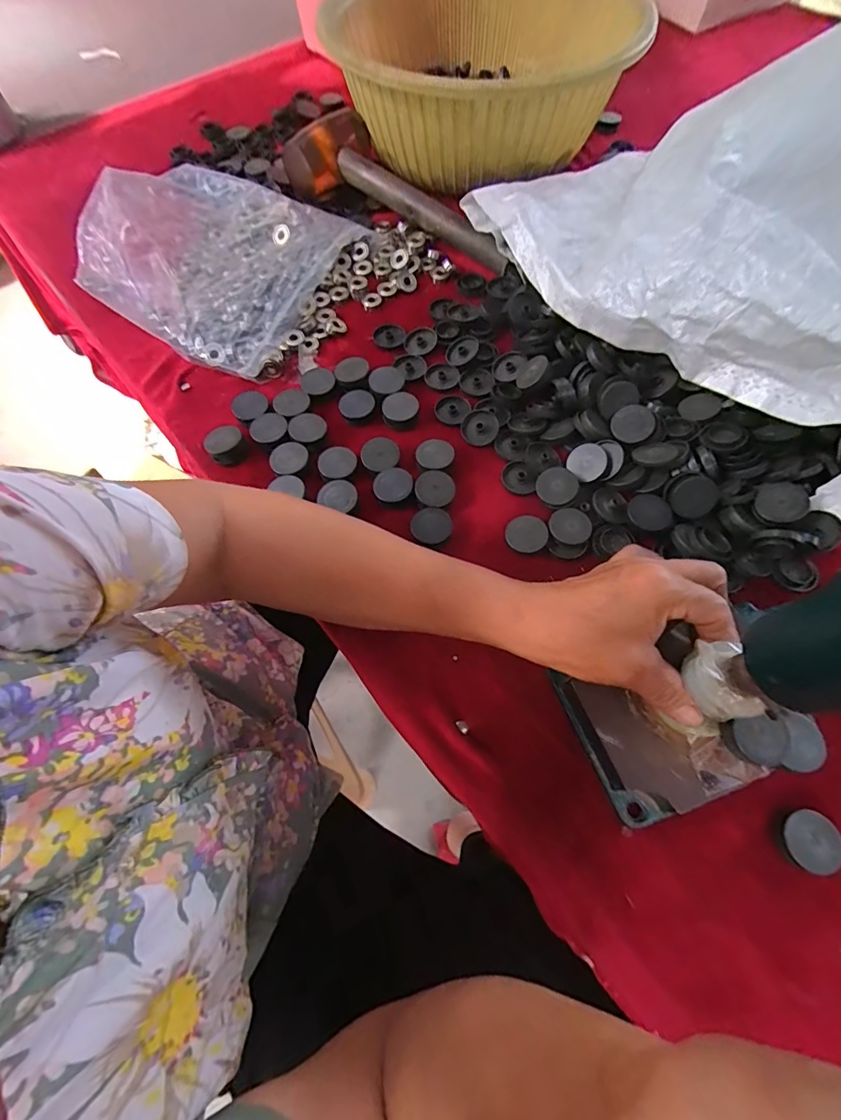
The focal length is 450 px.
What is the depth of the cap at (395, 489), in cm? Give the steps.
Endpoints: (372, 486), (413, 486)
True size ≈ 3.4 cm
Apparent size = 413 − 372 = 41 px
Distance from the camera = focal length × true size / apparent size = 450 × 3.4 / 41 = 37.3 cm
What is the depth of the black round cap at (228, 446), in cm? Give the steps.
Endpoints: (202, 445), (247, 445)
True size ≈ 4.0 cm
Apparent size = 247 − 202 = 45 px
Distance from the camera = focal length × true size / apparent size = 450 × 4.0 / 45 = 40.0 cm
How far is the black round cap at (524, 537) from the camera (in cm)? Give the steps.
Endpoints: (504, 535), (549, 535)
True size ≈ 3.6 cm
Apparent size = 549 − 504 = 45 px
Distance from the camera = focal length × true size / apparent size = 450 × 3.6 / 45 = 36.0 cm
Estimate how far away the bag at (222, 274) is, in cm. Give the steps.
Endpoints: (80, 215), (308, 304)
True size ≈ 26.6 cm
Apparent size = √((308 − 80)² + (304 − 215)²) = 245 px
Distance from the camera = focal length × true size / apparent size = 450 × 26.6 / 245 = 48.9 cm
